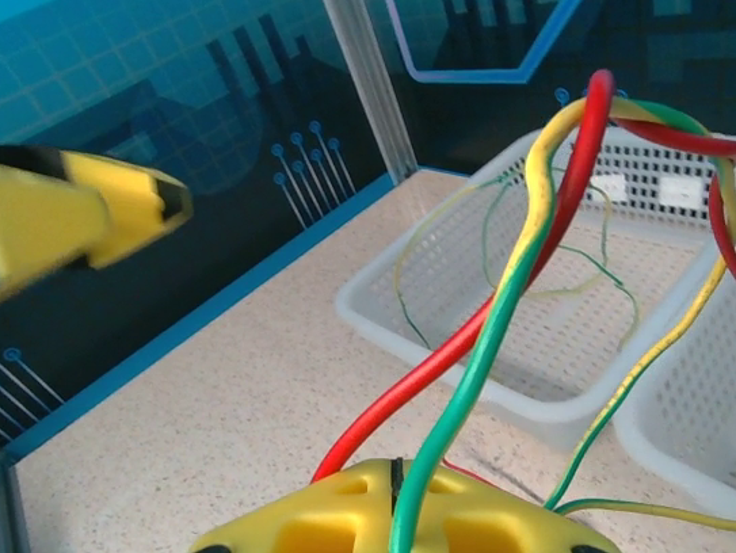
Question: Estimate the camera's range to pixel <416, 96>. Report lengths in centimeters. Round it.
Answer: roughly 83 centimeters

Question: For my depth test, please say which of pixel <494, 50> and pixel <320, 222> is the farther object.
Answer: pixel <320, 222>

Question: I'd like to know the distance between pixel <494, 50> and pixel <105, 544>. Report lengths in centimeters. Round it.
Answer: roughly 69 centimeters

